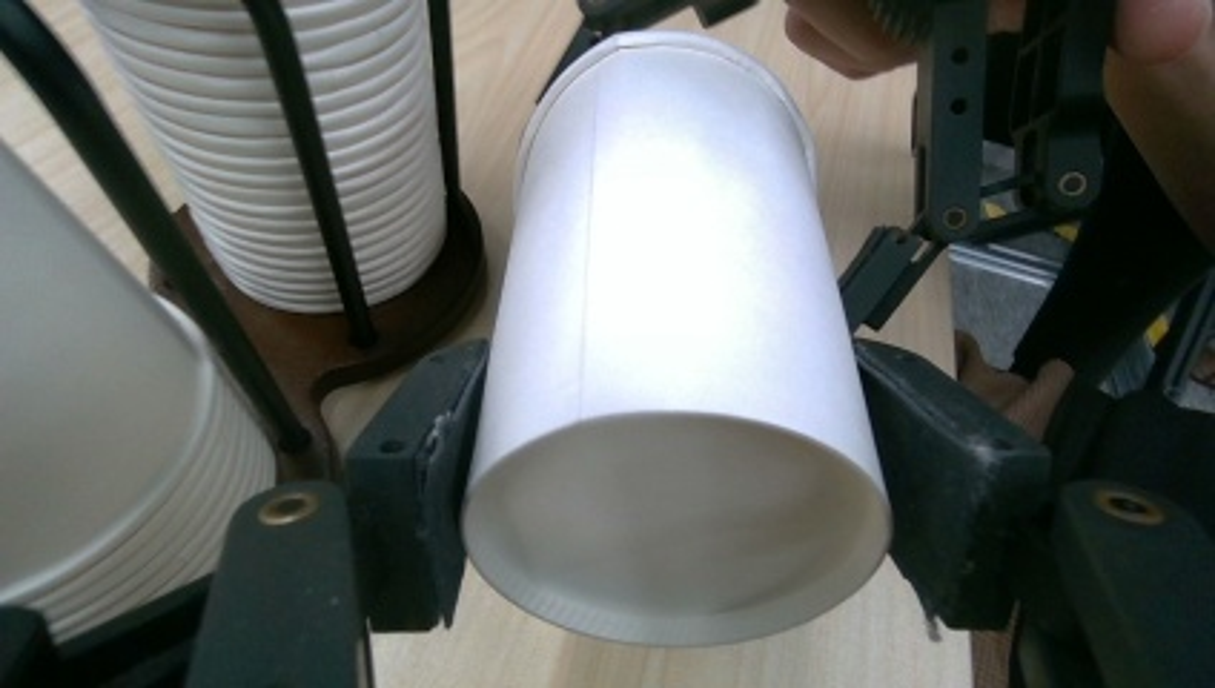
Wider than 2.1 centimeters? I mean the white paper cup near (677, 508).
yes
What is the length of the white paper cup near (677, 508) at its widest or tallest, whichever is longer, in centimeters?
9.6
